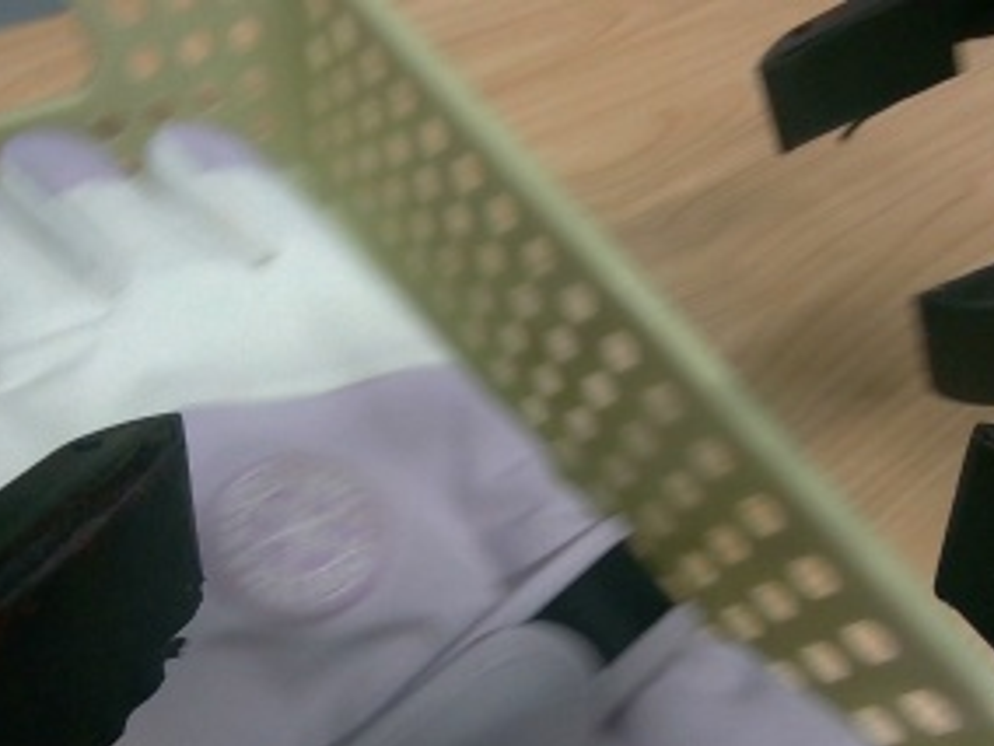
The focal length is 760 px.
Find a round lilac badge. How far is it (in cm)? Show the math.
Position in the image: (292, 534)
Endpoints: (294, 457), (294, 614)
Apparent size = 614 − 457 = 157 px
Physical size ≈ 2.9 cm
Depth = focal length × physical size ÷ apparent size = 760 × 2.9 ÷ 157 = 14.0 cm
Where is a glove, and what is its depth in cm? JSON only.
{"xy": [82, 302], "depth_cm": 15.2}
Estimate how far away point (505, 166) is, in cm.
17.1
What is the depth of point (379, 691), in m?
0.130
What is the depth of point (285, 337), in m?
0.156
